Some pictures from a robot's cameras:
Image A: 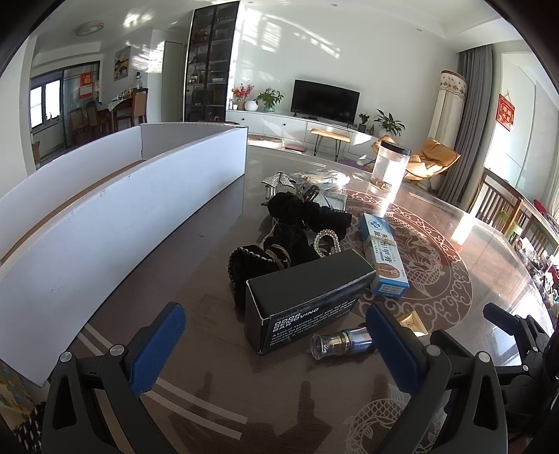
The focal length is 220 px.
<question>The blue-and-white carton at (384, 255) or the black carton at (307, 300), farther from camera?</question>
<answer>the blue-and-white carton</answer>
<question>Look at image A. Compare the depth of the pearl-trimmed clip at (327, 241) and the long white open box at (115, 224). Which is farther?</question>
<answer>the pearl-trimmed clip</answer>
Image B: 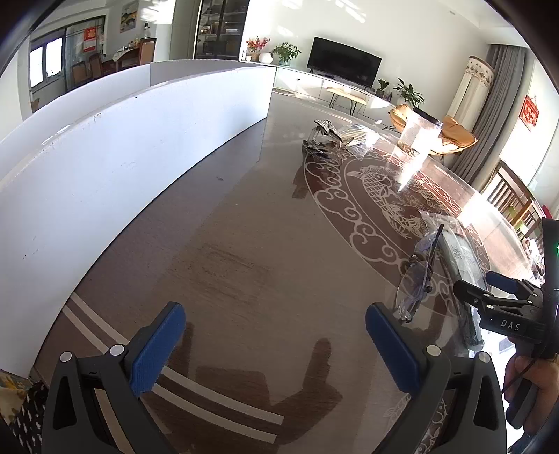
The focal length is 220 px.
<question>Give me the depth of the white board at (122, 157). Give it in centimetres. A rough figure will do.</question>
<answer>about 12 centimeters</answer>
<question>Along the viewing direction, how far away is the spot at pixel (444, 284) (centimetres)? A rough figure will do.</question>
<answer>about 18 centimeters</answer>
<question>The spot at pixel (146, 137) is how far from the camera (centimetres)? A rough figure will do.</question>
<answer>about 13 centimeters</answer>
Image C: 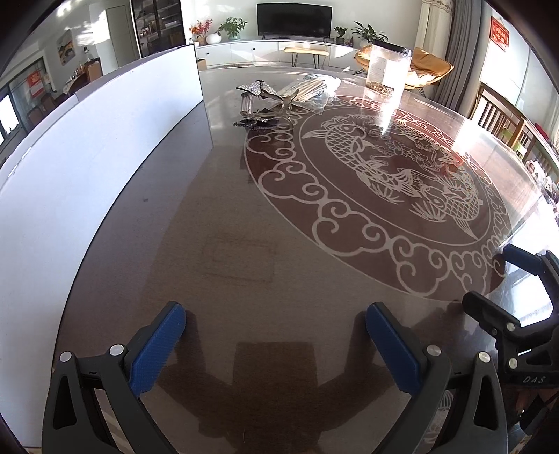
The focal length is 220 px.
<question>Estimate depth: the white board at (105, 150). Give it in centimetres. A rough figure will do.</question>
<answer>about 13 centimeters</answer>
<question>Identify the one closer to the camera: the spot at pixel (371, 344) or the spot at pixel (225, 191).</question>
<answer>the spot at pixel (371, 344)</answer>
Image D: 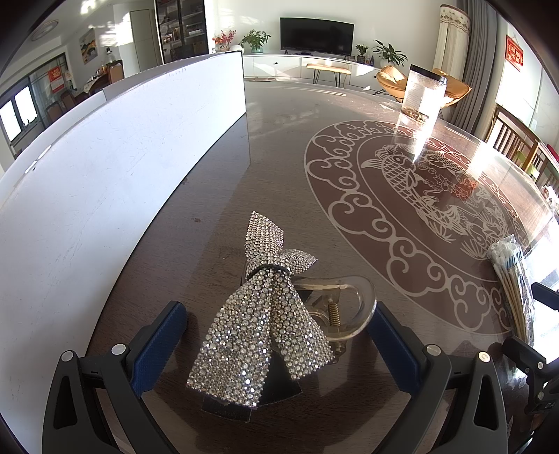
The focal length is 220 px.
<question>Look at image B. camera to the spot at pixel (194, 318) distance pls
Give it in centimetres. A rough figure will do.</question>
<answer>about 12 centimeters</answer>
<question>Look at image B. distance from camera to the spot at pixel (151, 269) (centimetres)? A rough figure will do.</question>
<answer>about 14 centimeters</answer>
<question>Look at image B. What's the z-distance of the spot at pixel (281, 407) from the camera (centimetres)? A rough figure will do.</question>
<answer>about 10 centimeters</answer>
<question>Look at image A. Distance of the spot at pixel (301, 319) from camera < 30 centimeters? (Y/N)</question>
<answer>Y</answer>
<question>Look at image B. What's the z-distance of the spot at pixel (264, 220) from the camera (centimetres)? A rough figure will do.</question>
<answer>about 18 centimeters</answer>
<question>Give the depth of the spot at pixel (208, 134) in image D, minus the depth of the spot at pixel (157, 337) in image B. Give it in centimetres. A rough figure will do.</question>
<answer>13 centimeters</answer>
